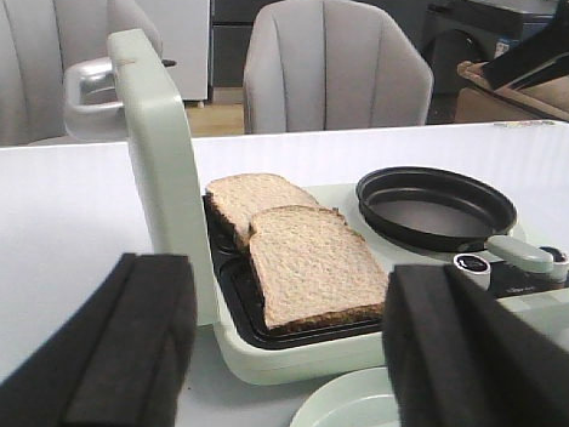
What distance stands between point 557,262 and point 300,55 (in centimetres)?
102.7

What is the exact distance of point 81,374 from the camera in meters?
0.08

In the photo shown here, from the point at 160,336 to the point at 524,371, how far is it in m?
0.05

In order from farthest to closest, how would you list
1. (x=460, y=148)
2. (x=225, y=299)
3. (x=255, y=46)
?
(x=255, y=46) > (x=460, y=148) > (x=225, y=299)

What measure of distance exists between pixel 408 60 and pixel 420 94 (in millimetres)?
88

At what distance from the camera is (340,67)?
147.8 centimetres

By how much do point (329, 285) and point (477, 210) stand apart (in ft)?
0.84

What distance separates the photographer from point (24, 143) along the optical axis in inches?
63.24

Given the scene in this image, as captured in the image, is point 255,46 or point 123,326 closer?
point 123,326

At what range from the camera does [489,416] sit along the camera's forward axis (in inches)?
3.16

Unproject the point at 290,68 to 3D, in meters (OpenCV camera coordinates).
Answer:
(0.015, -0.355, 1.432)

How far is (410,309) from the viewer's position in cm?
10.1

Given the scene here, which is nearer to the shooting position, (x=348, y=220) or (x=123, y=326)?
(x=123, y=326)

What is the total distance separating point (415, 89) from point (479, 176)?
591mm

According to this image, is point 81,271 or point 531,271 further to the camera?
point 81,271

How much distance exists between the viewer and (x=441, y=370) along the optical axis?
8.8 cm

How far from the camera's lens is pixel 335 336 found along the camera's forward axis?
1.484 ft

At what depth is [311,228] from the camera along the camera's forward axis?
539 millimetres

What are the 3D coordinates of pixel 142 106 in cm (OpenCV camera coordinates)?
(-8.3, -6.3, 34.5)

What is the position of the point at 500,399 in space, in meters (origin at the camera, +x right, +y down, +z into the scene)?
(0.029, 0.025, 0.082)

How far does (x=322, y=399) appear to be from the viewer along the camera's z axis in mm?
449

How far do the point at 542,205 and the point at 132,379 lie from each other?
2.714ft

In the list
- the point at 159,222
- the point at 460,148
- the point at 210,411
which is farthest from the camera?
the point at 460,148
